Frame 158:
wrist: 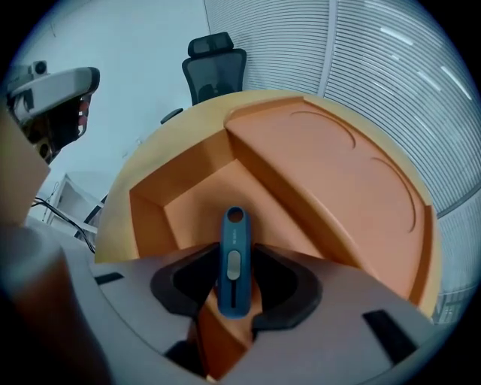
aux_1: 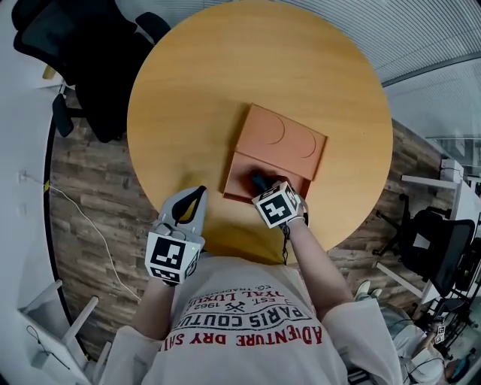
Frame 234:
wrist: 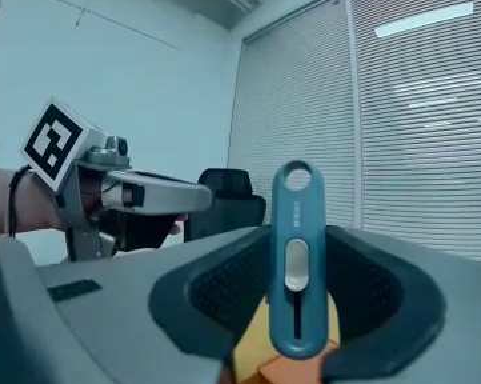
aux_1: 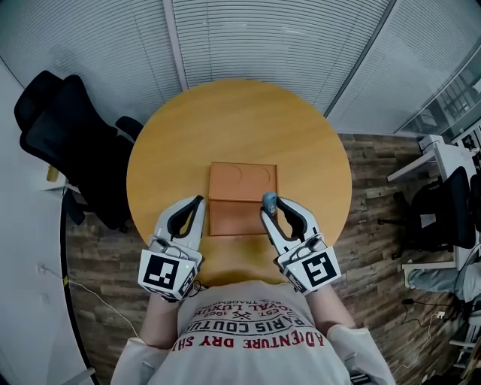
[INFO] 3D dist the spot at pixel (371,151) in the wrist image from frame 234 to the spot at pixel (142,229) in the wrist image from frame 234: 92.5 centimeters
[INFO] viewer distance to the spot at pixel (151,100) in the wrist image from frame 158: 85.9 centimeters
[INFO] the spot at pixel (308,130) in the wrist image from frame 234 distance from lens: 108.7 centimeters
